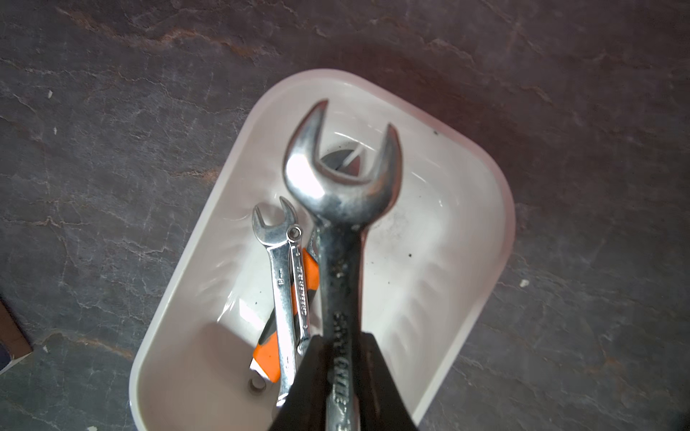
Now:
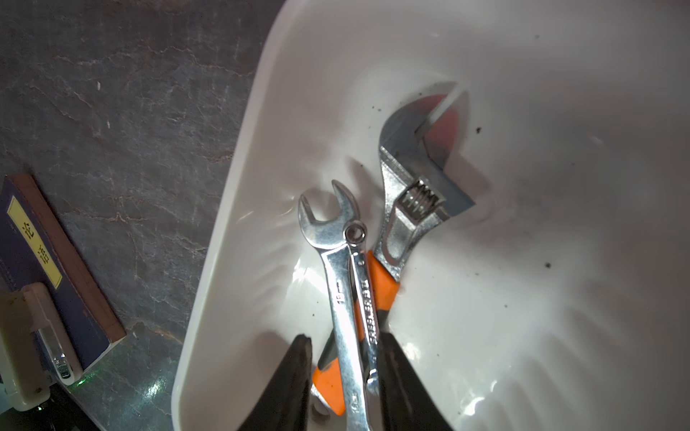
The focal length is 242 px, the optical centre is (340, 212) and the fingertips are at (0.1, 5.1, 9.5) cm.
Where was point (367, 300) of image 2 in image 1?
[300, 282]
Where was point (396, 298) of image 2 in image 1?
[321, 281]
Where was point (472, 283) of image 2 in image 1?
[369, 268]
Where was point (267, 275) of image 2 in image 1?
[219, 269]
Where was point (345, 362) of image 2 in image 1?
[282, 332]
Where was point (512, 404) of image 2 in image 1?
[392, 347]
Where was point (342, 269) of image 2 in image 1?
[283, 260]
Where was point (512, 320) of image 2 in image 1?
[392, 291]
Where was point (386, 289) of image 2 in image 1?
[314, 274]
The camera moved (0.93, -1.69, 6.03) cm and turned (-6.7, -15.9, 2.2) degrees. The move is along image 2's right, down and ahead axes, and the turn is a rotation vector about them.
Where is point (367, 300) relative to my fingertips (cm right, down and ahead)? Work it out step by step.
Match in image 1: (300, 282)
Lens distortion: small
Without the rotation = (300, 282) rotated by (6.7, 15.9, -2.2) degrees = (370, 252)
Parallax in y = 252 - 300 = -48 px
Pixels from centre = 252 - 212 = 40 px
Depth = (focal length * move down - pixels from centre * move ahead) / parallax = (242 * (-1.69) - 40 * 6.03) / (-48) = (-408.98 - 241.2) / (-48) = -650.18 / (-48) = 13.5 cm
Right of the camera ~ 1.5 cm
Down from the camera ~ 4.6 cm
From the fingertips = (right, down, depth) - fingertips = (1.5, 4.6, 13.5) - (0.1, 5.1, 9.5) = (1.4, -0.5, 4.0) cm
Is that point where the fingertips would close? no
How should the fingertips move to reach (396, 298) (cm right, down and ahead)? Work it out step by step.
Match in image 1: (321, 281)
Lens distortion: small
Without the rotation = (321, 281) rotated by (6.7, 15.9, -2.2) degrees = (391, 251)
Parallax in y = 251 - 298 = -47 px
Pixels from centre = 251 - 212 = 39 px
Depth = (focal length * move down - pixels from centre * move ahead) / parallax = (242 * (-1.69) - 39 * 6.03) / (-47) = (-408.98 - 235.17) / (-47) = -644.15 / (-47) = 13.7 cm
Right of the camera ~ 3.2 cm
Down from the camera ~ 4.5 cm
From the fingertips = (right, down, depth) - fingertips = (3.2, 4.5, 13.7) - (0.1, 5.1, 9.5) = (3.1, -0.6, 4.2) cm
Is that point where the fingertips would close? no
